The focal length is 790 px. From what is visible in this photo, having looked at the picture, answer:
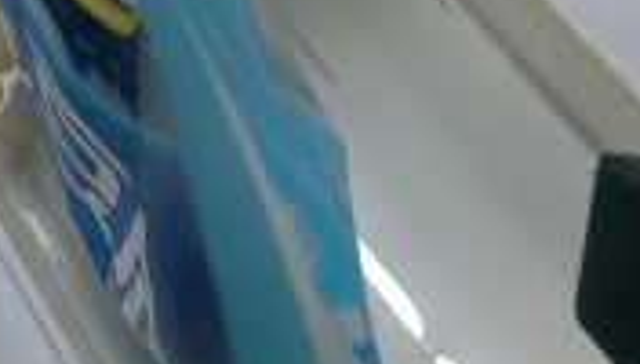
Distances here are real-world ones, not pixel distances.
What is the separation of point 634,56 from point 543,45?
4.2 cm

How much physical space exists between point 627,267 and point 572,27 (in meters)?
0.206

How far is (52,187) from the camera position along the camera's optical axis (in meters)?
0.296

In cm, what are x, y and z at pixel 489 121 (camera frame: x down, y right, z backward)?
(-2.3, 6.2, -31.2)

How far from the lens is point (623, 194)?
3.79 inches

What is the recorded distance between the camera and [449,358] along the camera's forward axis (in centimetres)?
28.6

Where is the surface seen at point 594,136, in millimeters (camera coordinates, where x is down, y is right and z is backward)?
(-17, 99, -309)

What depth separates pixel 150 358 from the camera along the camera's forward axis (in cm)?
28.1

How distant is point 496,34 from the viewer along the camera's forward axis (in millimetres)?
320

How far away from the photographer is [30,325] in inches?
11.12

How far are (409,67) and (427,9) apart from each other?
0.088ft

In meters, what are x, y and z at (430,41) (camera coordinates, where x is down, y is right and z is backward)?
(-0.055, 0.042, -0.320)

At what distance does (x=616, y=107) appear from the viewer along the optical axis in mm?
291

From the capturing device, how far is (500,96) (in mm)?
315

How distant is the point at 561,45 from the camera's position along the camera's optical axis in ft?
0.975
